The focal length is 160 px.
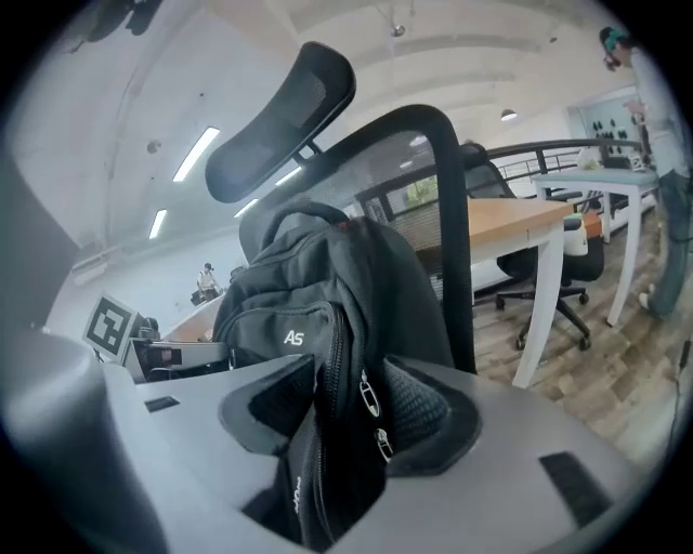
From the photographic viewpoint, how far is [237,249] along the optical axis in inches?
222.15

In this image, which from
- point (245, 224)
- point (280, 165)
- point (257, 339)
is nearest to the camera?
point (257, 339)

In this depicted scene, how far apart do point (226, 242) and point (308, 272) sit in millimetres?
6955

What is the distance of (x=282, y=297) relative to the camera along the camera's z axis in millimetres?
164

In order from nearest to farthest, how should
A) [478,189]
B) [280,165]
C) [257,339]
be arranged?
1. [257,339]
2. [280,165]
3. [478,189]

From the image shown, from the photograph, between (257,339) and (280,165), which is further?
(280,165)

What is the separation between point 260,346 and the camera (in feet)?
0.496

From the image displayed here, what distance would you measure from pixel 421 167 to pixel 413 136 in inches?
1.93

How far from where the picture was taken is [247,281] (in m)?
0.181

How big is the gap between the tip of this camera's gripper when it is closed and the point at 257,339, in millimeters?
101

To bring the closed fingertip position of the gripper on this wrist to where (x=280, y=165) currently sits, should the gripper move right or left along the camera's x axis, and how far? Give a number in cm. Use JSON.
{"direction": "left", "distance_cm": 11.6}

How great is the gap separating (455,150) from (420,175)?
6.3 centimetres

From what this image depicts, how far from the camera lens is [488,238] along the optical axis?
0.253 metres

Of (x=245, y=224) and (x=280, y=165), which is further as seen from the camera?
(x=245, y=224)

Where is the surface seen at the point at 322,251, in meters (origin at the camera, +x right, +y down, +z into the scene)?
(-0.024, -0.023, 0.153)

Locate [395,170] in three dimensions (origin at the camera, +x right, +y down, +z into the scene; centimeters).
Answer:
(7.5, -16.3, 22.2)

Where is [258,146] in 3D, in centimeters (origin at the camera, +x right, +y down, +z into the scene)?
(-17.7, -25.9, 25.4)

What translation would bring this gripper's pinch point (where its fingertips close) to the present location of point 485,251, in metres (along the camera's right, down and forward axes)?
(0.282, -0.102, 0.162)

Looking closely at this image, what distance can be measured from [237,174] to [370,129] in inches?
11.09

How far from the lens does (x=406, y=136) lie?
0.638 feet

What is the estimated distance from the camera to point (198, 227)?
4453 mm

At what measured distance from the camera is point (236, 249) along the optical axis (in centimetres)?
560.6

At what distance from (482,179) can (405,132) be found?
1063 mm

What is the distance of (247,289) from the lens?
180 mm

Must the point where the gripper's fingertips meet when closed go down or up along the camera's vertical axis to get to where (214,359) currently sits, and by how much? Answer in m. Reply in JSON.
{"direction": "down", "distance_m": 0.049}

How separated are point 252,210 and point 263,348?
0.355 meters
